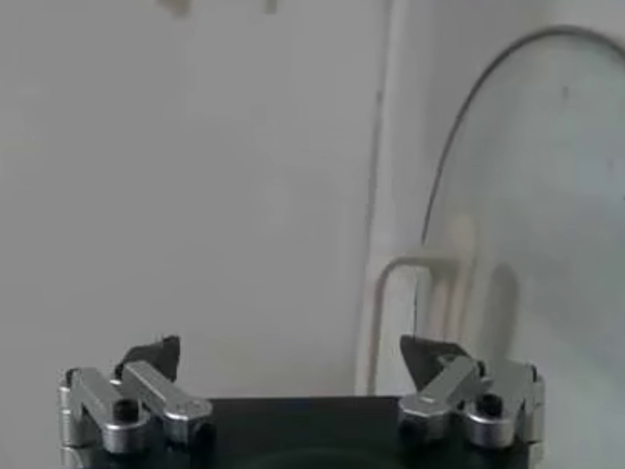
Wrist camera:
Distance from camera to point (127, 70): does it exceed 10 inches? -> yes
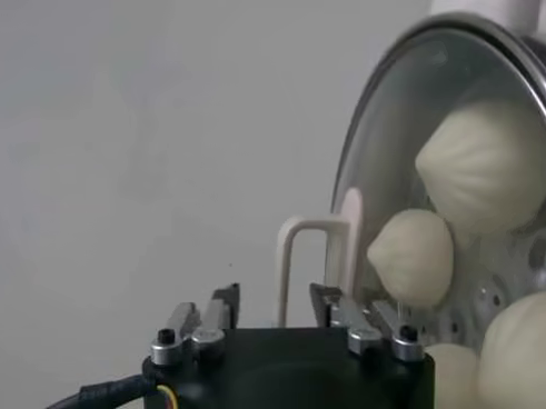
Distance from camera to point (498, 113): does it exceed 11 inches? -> no
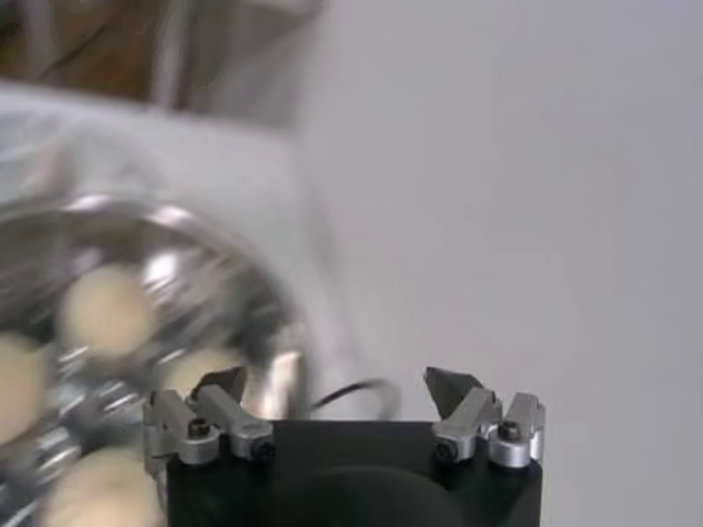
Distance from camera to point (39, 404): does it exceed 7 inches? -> yes
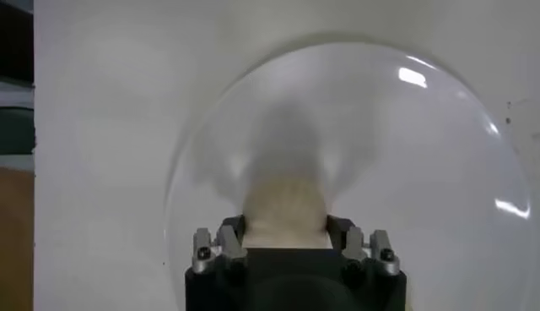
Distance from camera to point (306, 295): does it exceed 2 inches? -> yes
